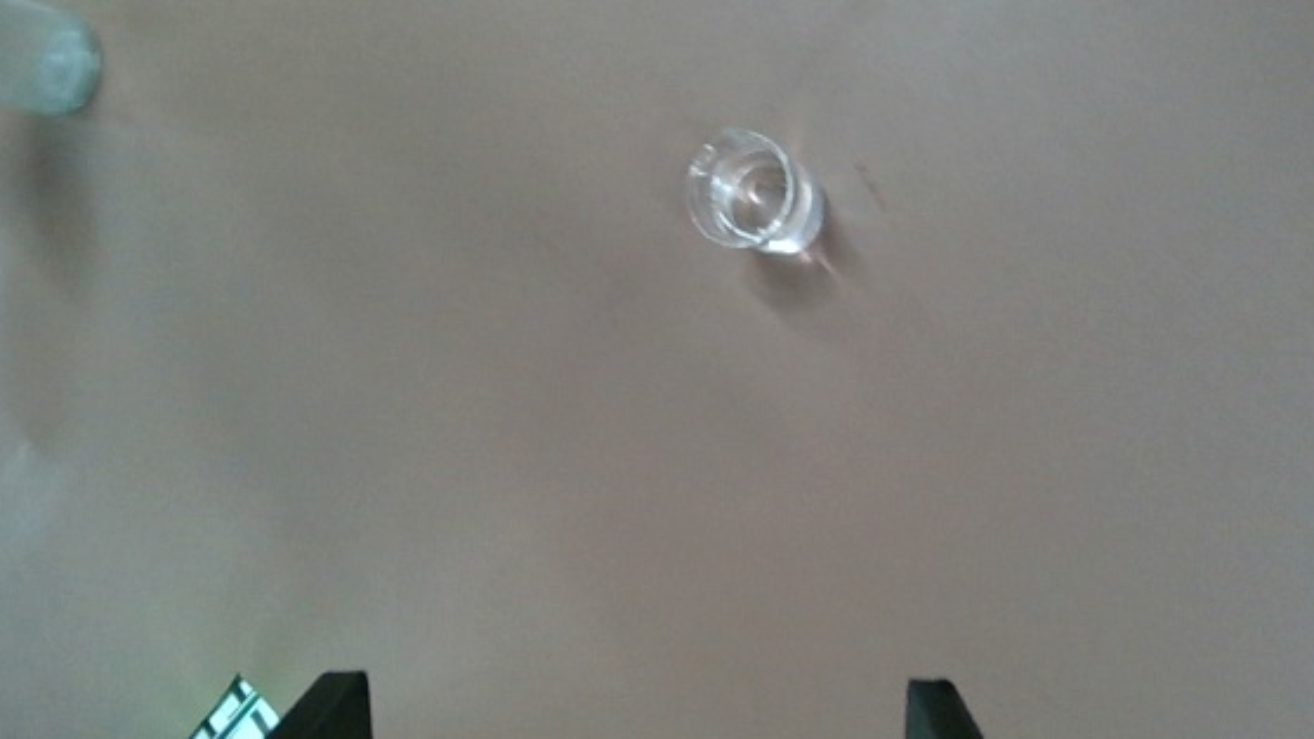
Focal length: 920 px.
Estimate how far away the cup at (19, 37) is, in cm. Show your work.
Physical size ~ 6.8 cm
Opposite edges: (3, 102), (29, 1)
Size in the image = sqrt((29 - 3)**2 + (102 - 1)**2) = 104 px
Distance = focal length * physical size / size in the image = 920 * 6.8 / 104 = 60.2 cm
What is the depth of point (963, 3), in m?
0.406
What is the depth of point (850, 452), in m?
0.429
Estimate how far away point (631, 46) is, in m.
0.470
